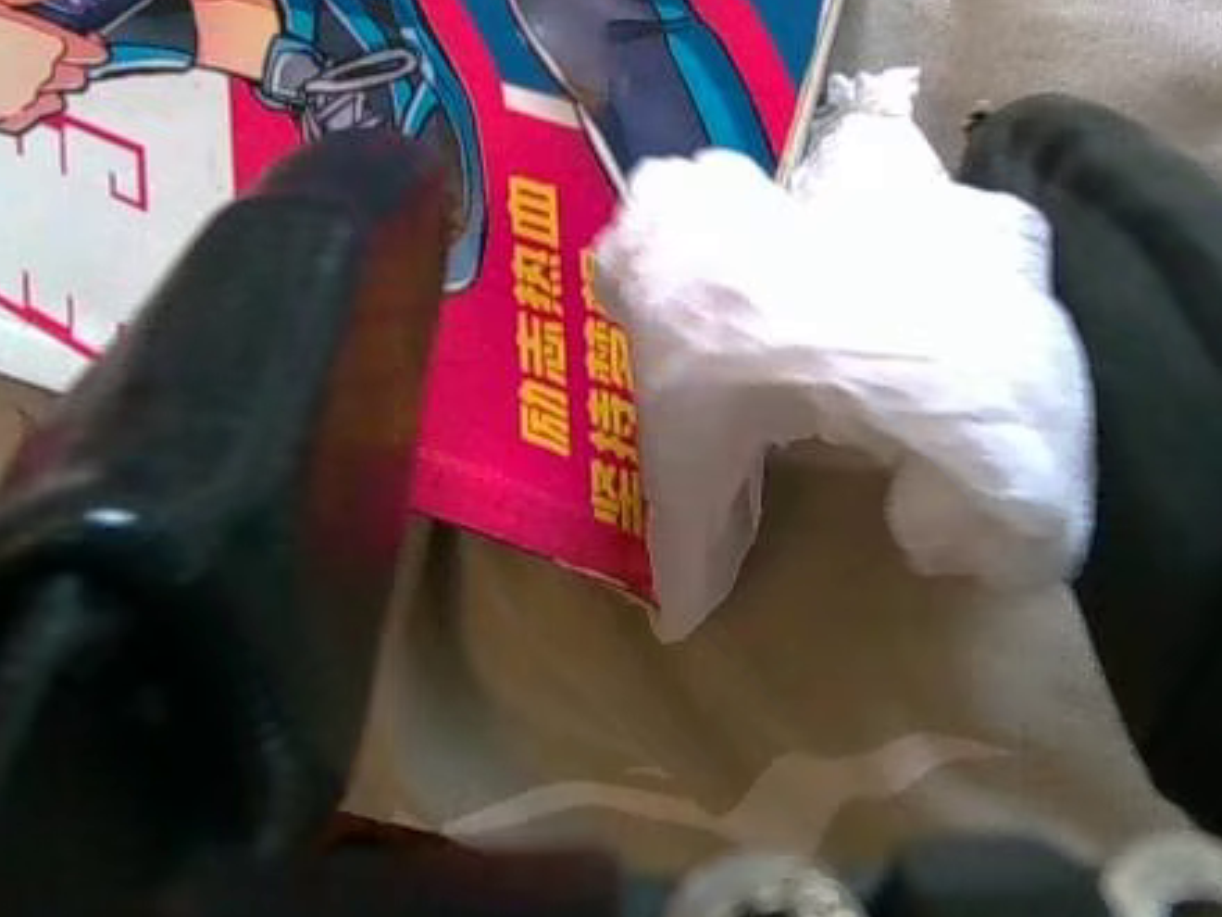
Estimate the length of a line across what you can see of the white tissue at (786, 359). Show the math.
Physical span ≈ 3.4 cm
Opposite edges: (637, 385), (1064, 311)
Span in pixels = √((1064 − 637)² + (385 − 311)²) = 433 px
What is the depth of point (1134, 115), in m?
0.12
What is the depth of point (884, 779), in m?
0.13
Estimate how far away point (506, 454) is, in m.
0.12
